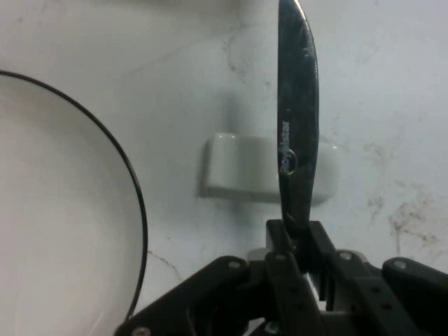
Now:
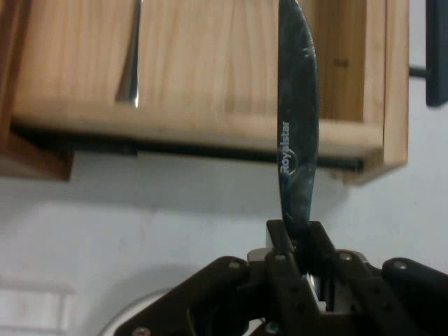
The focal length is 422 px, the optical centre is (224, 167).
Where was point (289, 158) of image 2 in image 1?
moved
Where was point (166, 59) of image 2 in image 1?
out of view
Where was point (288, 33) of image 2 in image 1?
moved
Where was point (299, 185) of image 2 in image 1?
moved
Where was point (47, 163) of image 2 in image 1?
out of view
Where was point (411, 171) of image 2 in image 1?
out of view
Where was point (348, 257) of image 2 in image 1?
on the gripper
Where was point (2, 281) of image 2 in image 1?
out of view
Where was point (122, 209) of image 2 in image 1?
out of view
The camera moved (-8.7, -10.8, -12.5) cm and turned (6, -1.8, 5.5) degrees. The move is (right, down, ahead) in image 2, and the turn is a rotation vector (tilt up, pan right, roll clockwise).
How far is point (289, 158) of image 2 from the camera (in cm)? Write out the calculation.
In image 1: it moved, so can't triangulate
Estimated depth ≈ 17.3 cm
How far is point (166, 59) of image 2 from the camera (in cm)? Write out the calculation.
In image 1: out of view, so can't triangulate
Estimated depth ≈ 41.6 cm
